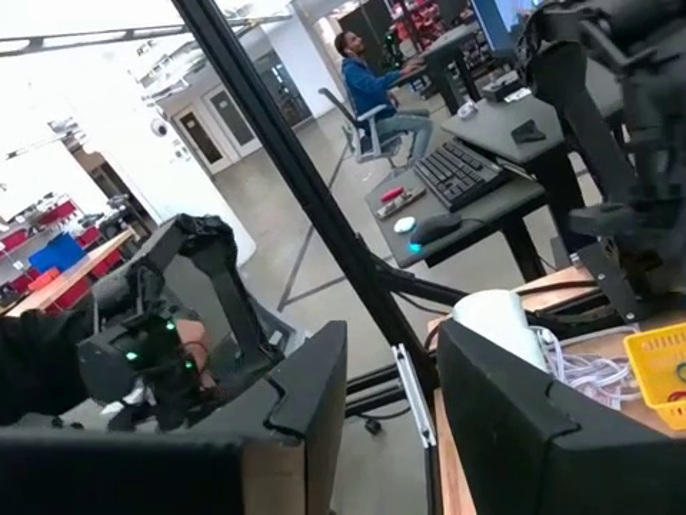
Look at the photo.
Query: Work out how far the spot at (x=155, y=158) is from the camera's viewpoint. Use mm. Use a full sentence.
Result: Seen from the camera, the spot at (x=155, y=158) lies at a depth of 4237 mm.
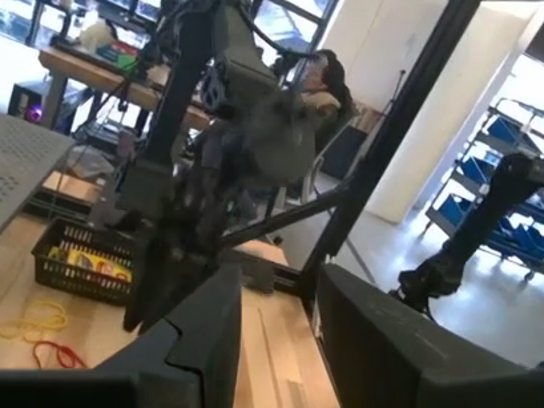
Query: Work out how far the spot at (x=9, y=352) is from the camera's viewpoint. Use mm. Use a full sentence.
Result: Seen from the camera, the spot at (x=9, y=352) lies at a depth of 447 mm.
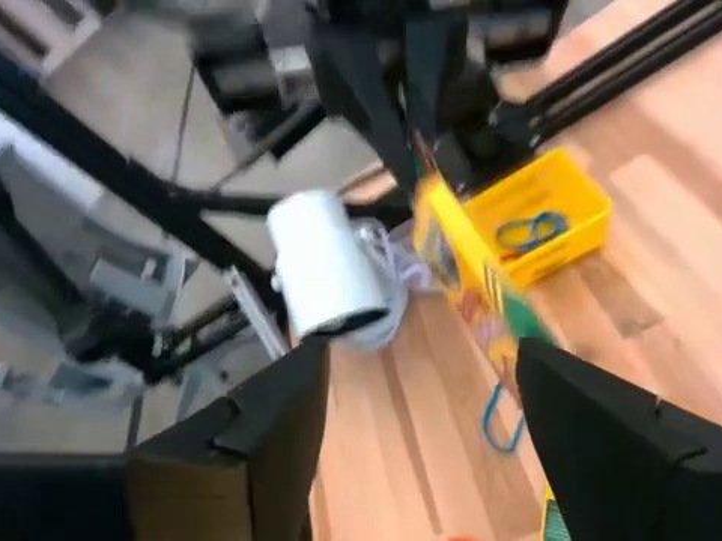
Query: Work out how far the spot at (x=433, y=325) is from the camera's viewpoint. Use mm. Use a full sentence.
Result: Seen from the camera, the spot at (x=433, y=325) lies at a depth of 563 mm.
